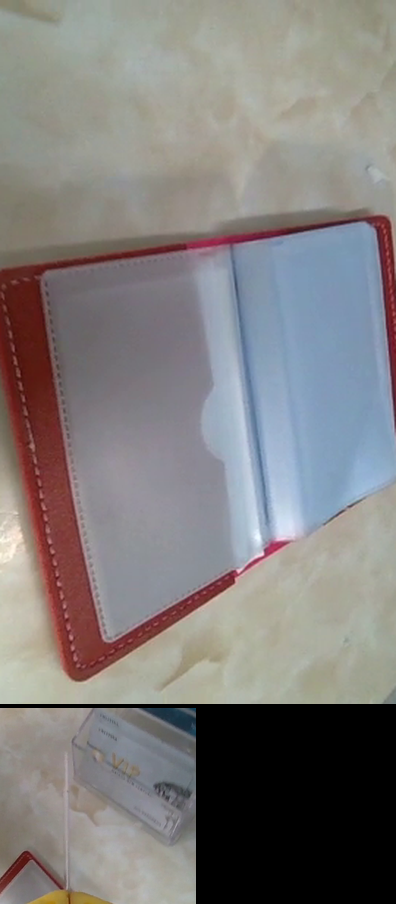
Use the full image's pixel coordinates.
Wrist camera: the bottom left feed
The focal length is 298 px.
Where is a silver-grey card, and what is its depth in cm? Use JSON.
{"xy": [141, 773], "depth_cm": 22.0}
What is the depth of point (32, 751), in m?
0.302
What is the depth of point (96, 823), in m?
0.258
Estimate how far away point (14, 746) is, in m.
0.311
